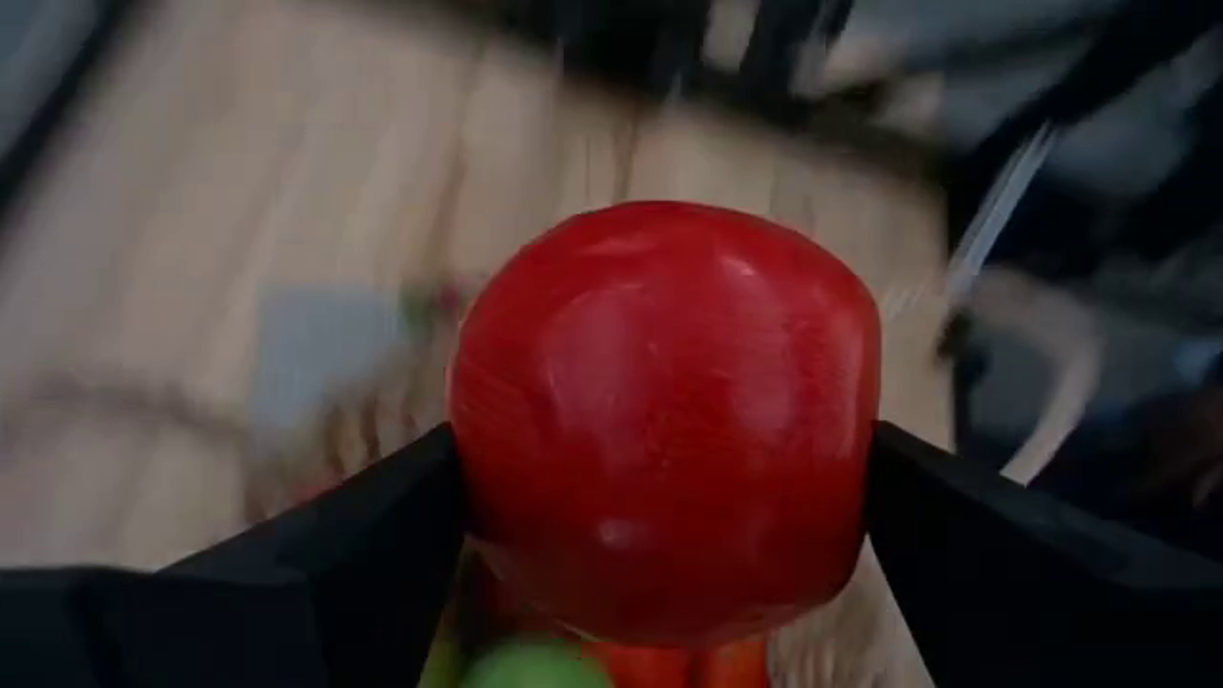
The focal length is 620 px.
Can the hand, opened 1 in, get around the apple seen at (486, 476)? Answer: Nope
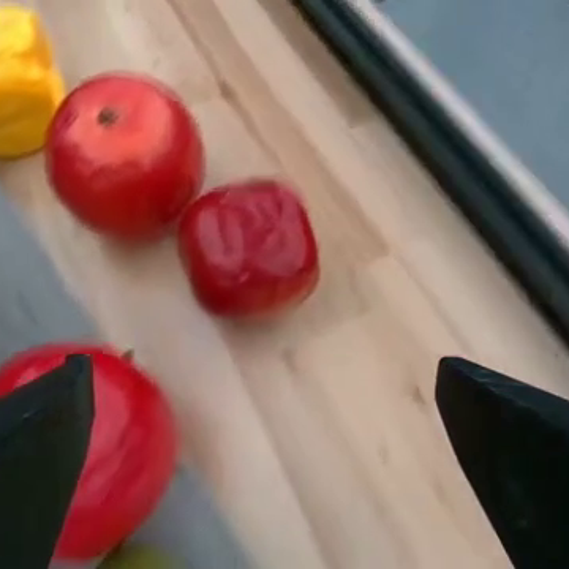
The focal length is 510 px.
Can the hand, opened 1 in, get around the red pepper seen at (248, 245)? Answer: Nope
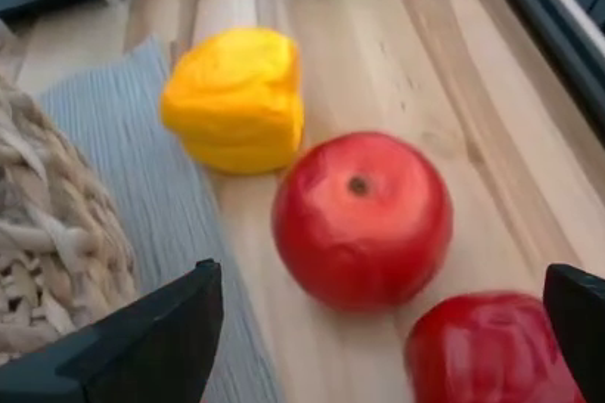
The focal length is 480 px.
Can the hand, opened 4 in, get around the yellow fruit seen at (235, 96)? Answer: Yep
